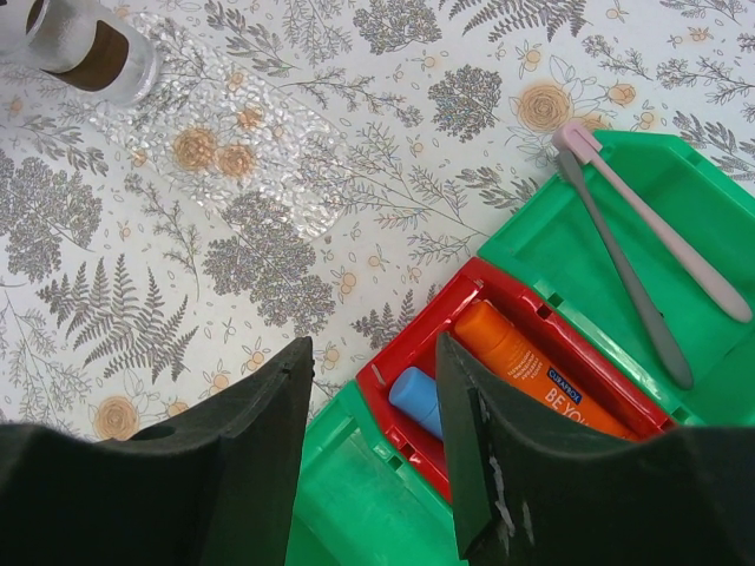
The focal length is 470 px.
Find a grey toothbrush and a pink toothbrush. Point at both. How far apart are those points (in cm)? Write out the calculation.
Grey toothbrush: at (669, 353), depth ~ 30.5 cm
Pink toothbrush: at (572, 136), depth ~ 29.1 cm
Difference across the image ~ 15.6 cm
Depth difference = 30.5 - 29.1 = 1.4 cm
Total distance = sqrt(difference across the image**2 + depth difference**2) = sqrt(15.6**2 + 1.4**2) = 15.7 cm
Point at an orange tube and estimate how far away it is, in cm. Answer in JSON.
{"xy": [486, 333], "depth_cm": 28.6}
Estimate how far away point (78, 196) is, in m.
0.410
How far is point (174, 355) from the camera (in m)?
0.380
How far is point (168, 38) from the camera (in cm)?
41.2
